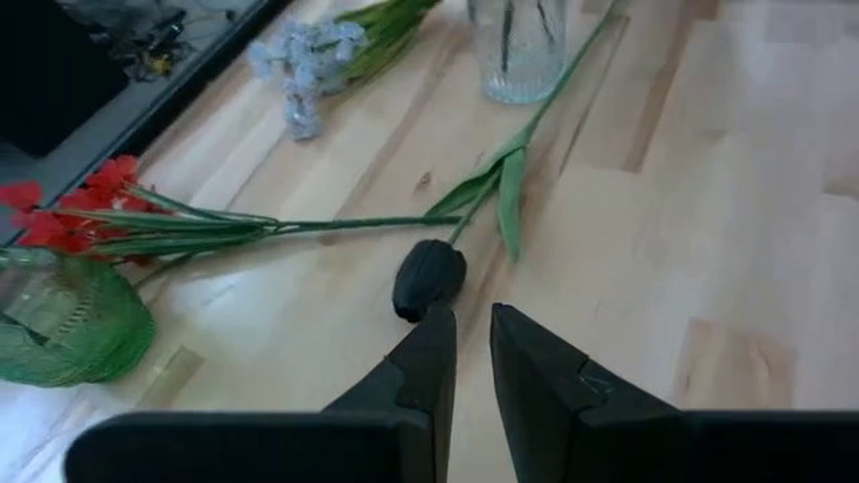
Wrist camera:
(1) Determine whether the red spray or the dark tulip is closer to the camera.
Solution: The dark tulip.
(2) Check whether the width of the dark tulip is under 2 in.
Solution: Yes.
